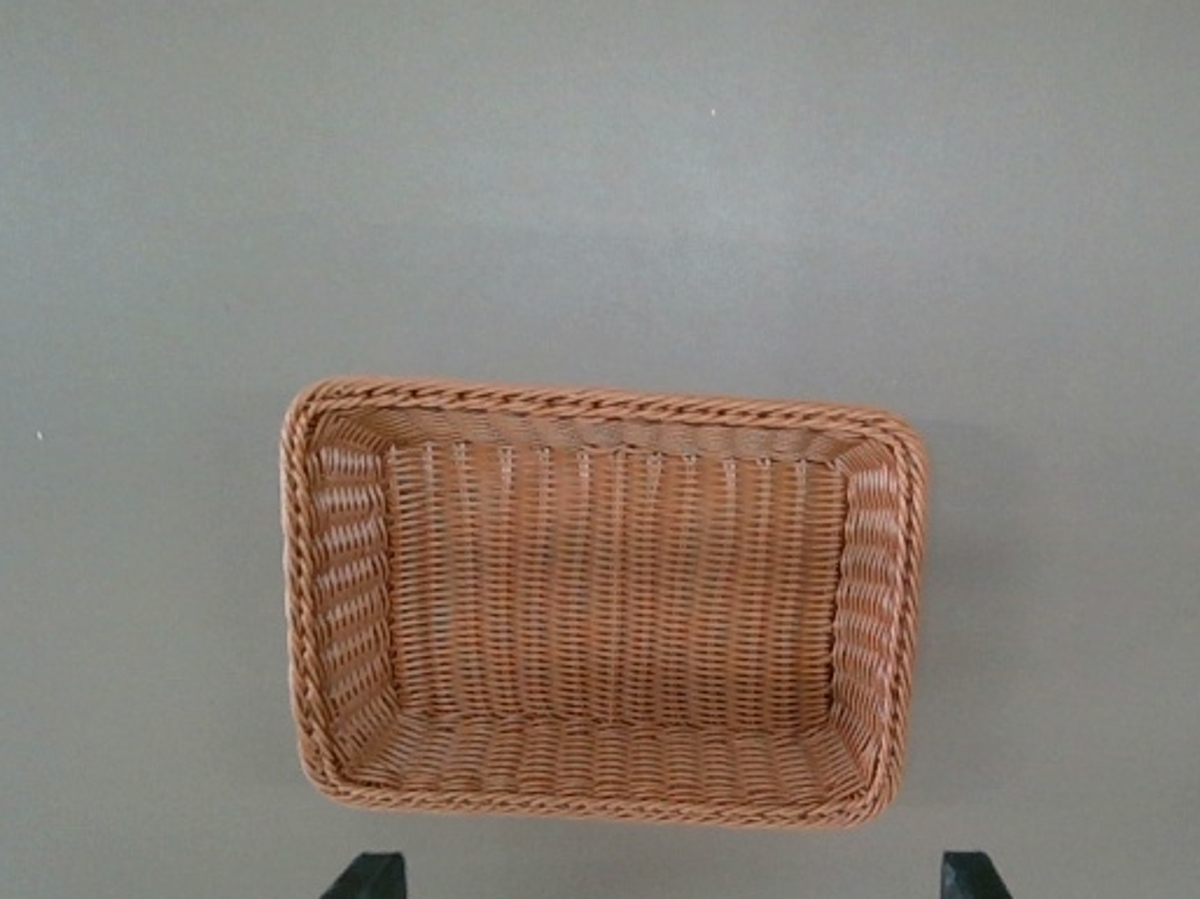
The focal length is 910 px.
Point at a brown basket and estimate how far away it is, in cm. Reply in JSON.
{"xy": [573, 601], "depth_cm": 54.3}
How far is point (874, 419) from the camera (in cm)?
47.2
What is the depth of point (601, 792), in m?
0.511
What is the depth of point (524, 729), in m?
0.553
